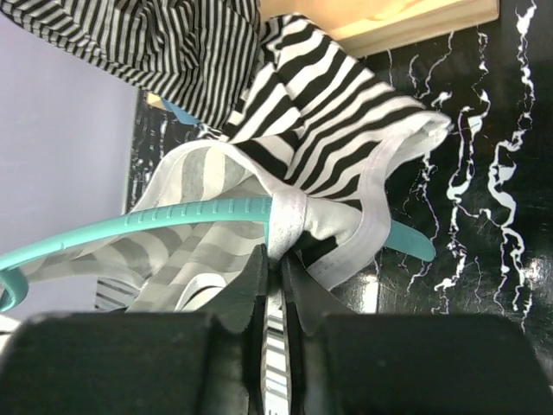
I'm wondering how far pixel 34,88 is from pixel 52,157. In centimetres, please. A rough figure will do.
About 14 centimetres.
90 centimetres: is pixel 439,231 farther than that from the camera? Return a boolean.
False
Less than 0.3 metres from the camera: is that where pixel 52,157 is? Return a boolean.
False
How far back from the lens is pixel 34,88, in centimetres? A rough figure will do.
About 68 centimetres.
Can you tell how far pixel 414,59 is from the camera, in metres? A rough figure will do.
About 0.41 metres.
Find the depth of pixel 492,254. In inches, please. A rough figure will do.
About 14 inches.
